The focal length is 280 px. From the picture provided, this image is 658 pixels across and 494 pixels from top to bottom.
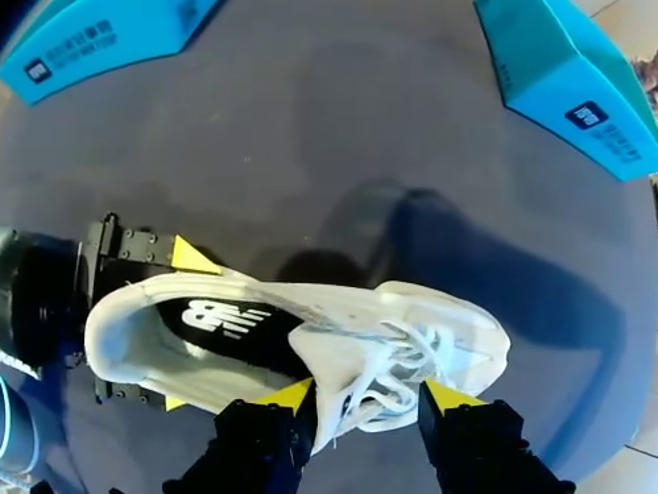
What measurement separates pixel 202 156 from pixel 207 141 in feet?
0.050

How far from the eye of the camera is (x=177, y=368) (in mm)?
145

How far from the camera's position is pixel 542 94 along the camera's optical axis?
22.6 cm

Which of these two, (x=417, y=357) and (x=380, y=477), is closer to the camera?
(x=417, y=357)

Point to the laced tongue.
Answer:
(373,365)

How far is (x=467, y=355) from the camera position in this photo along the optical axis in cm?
16.4

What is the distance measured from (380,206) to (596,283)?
36.0 cm

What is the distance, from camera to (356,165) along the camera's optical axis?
0.784 ft

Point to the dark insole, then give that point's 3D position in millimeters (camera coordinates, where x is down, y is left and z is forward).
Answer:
(227,324), at (50, 69, 172)

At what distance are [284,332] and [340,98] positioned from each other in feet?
0.720

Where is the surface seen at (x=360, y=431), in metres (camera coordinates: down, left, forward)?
(0.164, -0.023, 0.207)

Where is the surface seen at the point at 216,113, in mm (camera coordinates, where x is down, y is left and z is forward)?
(-129, 111, 231)

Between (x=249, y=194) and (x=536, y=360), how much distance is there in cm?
35.2

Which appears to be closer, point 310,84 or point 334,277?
point 334,277

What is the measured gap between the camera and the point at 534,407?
228mm

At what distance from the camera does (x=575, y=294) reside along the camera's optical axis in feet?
0.841

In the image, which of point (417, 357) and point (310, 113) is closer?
point (417, 357)

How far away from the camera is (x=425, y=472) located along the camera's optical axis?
0.205 meters

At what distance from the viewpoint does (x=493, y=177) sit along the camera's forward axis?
0.846 feet
